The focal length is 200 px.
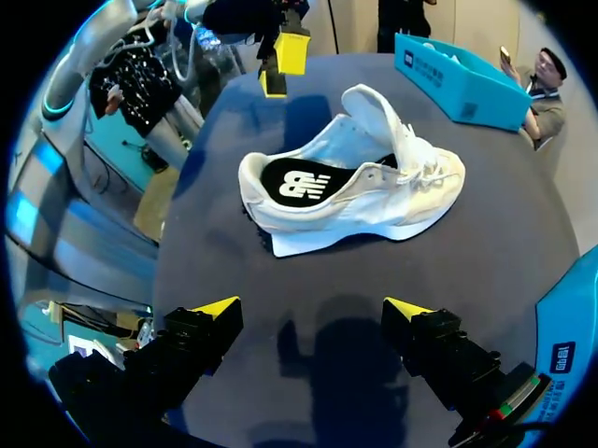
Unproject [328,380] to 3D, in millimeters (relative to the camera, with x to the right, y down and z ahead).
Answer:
(18, 171, 174)

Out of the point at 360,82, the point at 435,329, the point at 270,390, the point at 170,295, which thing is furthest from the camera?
the point at 360,82

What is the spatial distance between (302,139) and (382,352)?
359mm

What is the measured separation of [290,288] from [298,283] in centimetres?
1.2

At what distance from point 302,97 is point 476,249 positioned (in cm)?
49.4

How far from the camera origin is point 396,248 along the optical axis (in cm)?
22.7

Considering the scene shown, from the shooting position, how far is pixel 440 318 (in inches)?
2.71

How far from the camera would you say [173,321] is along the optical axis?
0.061 metres

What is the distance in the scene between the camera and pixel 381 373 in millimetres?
167

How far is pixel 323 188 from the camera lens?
0.674 feet

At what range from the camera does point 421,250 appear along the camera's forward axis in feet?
0.719

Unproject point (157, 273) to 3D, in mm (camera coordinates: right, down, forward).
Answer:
(-283, 81, 271)

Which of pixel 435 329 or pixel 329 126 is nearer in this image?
pixel 435 329

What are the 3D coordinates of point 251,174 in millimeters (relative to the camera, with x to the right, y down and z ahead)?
(-52, -48, 159)

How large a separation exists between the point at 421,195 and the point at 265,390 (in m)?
0.293

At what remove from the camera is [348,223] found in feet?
0.627

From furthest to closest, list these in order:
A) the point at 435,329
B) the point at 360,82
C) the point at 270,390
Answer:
1. the point at 360,82
2. the point at 270,390
3. the point at 435,329

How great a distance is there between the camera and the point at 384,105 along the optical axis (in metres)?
0.106

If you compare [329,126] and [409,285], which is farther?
[409,285]

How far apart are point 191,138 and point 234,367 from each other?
51.93 inches

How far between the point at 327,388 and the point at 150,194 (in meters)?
2.418

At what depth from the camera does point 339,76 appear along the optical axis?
45.8 cm

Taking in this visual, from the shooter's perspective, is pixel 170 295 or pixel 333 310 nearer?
pixel 333 310
